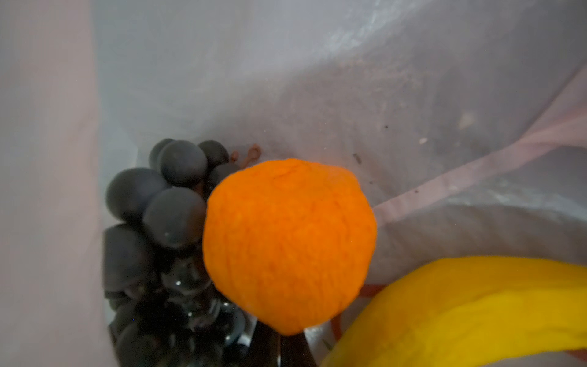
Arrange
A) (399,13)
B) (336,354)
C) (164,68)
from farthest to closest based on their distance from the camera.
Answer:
(164,68) → (399,13) → (336,354)

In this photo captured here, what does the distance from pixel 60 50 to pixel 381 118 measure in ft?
0.68

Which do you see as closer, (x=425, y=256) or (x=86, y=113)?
(x=425, y=256)

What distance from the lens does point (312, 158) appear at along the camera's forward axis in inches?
4.07

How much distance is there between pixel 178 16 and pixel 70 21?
3.25 inches

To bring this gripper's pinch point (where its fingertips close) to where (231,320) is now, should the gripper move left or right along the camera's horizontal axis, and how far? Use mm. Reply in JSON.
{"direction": "left", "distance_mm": 24}

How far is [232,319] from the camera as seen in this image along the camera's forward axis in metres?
0.11

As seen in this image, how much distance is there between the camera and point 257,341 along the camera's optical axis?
6.3cm

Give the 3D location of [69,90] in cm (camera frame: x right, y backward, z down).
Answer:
(-14.3, -14.0, -6.0)

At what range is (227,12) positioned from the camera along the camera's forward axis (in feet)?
0.35

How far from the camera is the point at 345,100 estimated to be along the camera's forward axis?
0.10 metres

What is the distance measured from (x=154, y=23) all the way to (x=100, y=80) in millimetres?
52

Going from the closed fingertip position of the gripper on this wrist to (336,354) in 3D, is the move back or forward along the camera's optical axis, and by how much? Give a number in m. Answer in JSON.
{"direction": "back", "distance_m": 0.034}

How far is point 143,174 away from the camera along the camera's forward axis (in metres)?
0.07

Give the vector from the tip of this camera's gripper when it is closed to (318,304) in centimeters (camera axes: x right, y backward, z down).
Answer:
(1.2, 3.5, -1.8)

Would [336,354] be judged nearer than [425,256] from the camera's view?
Yes

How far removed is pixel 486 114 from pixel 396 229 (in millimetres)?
57

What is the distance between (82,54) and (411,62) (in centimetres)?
19.2

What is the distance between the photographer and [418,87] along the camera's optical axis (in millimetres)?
88

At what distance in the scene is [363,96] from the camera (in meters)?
0.09

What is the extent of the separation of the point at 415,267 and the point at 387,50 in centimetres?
9.4

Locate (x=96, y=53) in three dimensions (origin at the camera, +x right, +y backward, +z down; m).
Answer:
(-0.117, -0.130, -0.078)

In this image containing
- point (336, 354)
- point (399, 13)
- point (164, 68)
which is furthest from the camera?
point (164, 68)

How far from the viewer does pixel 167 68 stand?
4.67 inches

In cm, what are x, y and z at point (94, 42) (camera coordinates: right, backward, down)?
(-11.8, -13.0, -8.4)

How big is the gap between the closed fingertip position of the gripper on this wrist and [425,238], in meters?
0.07

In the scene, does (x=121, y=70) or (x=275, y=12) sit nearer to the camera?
(x=275, y=12)
